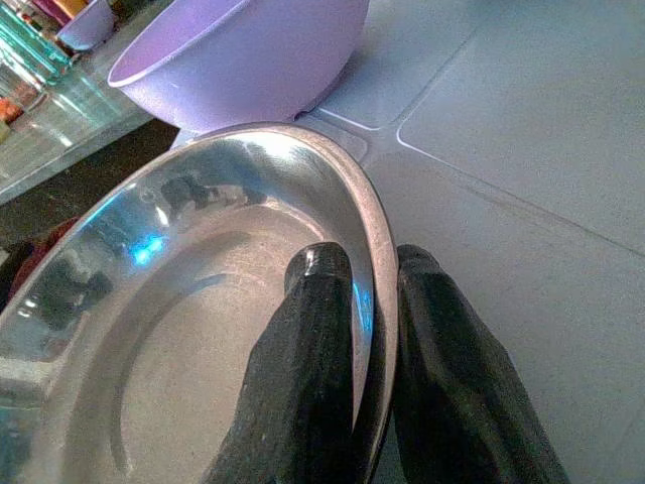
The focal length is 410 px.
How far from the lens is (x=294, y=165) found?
0.143 meters

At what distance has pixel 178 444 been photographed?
5.28 inches

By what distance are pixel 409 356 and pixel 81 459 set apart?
145 mm

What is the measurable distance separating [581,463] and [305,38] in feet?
0.503

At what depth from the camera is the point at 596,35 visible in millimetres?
135

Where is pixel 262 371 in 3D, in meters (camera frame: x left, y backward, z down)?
(0.009, -0.062, 0.021)

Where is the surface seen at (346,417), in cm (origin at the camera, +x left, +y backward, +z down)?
(-0.3, -6.2, 2.8)

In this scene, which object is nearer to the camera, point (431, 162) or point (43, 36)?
point (431, 162)

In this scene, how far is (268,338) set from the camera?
0.068m

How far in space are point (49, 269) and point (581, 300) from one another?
19.1cm

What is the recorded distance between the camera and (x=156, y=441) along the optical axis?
0.464ft

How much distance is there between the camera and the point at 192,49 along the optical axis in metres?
0.143

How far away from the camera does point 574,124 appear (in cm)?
11.8

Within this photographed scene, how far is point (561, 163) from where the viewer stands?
0.371 ft

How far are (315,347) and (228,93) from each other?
0.122 m

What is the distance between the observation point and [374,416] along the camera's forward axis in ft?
0.222

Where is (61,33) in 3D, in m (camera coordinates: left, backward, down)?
(0.569, -0.881, -0.439)

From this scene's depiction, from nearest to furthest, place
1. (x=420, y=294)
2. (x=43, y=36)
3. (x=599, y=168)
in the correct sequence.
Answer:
(x=420, y=294), (x=599, y=168), (x=43, y=36)

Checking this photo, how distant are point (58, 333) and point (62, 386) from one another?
21mm

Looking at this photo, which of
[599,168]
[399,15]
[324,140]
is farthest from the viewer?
[399,15]

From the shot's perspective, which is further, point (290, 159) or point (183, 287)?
point (183, 287)

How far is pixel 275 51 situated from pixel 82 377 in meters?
0.150
